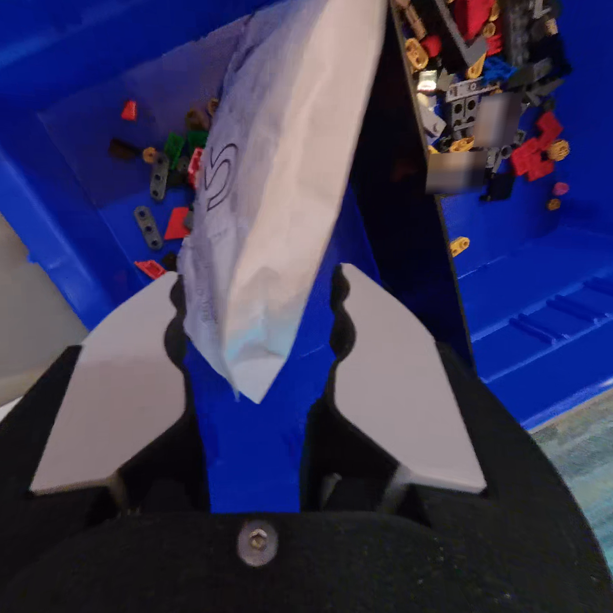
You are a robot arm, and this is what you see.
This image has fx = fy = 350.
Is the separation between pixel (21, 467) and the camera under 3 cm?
No
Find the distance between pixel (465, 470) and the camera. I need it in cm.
About 6.7 cm
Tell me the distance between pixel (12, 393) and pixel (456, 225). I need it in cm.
About 29.6 cm
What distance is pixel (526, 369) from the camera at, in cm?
About 18.3 cm
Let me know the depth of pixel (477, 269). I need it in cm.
About 25.2 cm
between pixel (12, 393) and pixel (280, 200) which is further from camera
Pixel (12, 393)
